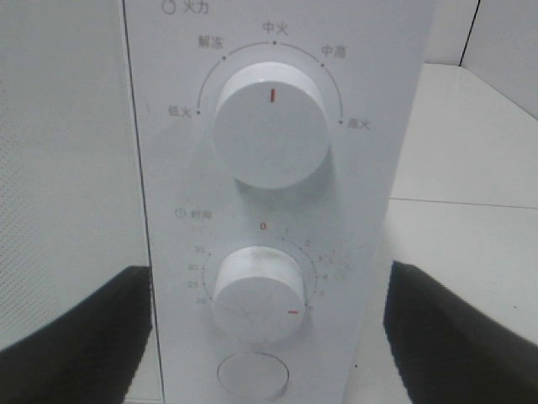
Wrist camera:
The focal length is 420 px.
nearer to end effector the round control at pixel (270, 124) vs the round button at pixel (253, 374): the round control
